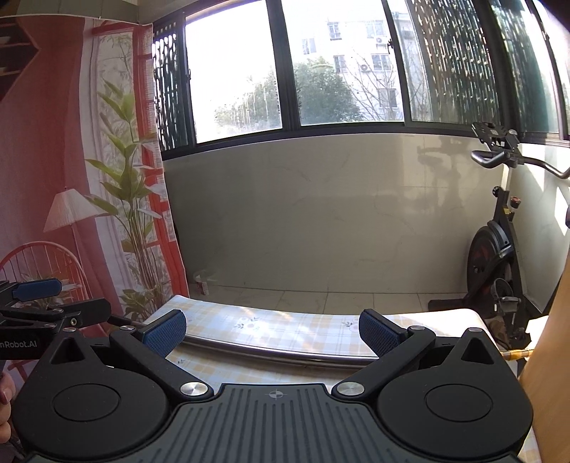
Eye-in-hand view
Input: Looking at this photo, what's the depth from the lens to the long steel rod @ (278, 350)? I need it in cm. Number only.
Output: 52.7
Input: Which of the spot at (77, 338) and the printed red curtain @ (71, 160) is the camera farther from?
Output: printed red curtain @ (71, 160)
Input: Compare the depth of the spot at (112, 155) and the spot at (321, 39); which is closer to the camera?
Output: spot at (112, 155)
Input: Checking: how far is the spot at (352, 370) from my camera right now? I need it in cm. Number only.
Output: 47.7
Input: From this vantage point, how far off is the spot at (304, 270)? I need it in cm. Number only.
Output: 172.4
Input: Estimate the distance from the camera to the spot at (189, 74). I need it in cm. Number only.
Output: 162.5
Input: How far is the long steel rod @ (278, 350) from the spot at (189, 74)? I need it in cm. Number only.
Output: 199.1
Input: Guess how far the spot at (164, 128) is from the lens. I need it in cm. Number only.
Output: 186.2
